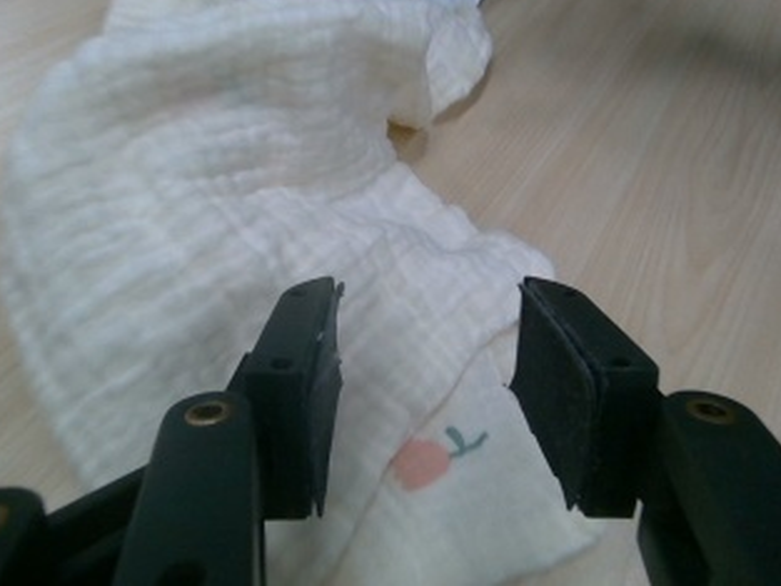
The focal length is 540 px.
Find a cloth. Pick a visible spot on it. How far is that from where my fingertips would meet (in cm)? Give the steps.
Where the fingertips would meet: at (423, 323), depth: about 11.4 cm
Cloth: at (210, 183), depth: about 15.6 cm
Ahead = object depth - fingertip depth = 15.6 - 11.4 = 4.2 cm
Right of the fingertips: about -5.8 cm
Down from the fingertips: about -3.8 cm
Distance = sqrt(ahead^2 + right^2 + down^2) = sqrt(4.2^2 + (-5.8)^2 + (-3.8)^2) = 8.1 cm
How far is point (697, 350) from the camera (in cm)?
18.8
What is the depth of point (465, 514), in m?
0.14
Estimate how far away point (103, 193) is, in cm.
14.7
